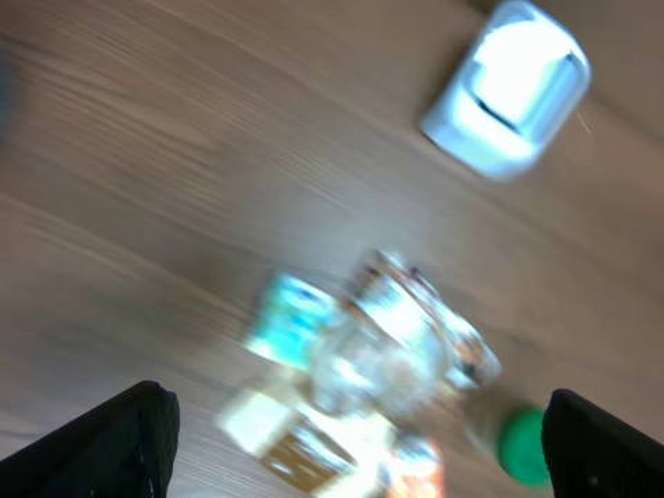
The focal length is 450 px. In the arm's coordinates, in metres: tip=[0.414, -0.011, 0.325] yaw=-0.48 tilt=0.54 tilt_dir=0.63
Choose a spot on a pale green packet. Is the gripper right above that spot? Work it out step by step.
Pale green packet: at (296, 310)
Where the gripper would land: (261, 293)
Error right in the image ≈ 0.029 m
Error up in the image ≈ -0.012 m
Image right, in the arm's axes = (cos(yaw), sin(yaw)) = (cos(-0.48), sin(-0.48)) = (0.887, -0.462)
Image up, in the arm's axes = (-sin(yaw), cos(yaw)) = (0.462, 0.887)
Move = error right · image right + error up · image up = 0.029 · (0.887, -0.462) + (-0.012) · (0.462, 0.887) = (0.020, -0.024) m
Goal = tip + move = (0.414, -0.011) + (0.020, -0.024) = (0.434, -0.035) m
Distance to move = √(0.020² + (-0.024)²) = 0.031 m
Lined up (within 0.02 m)? 0.031 ≥ 0.02, so no
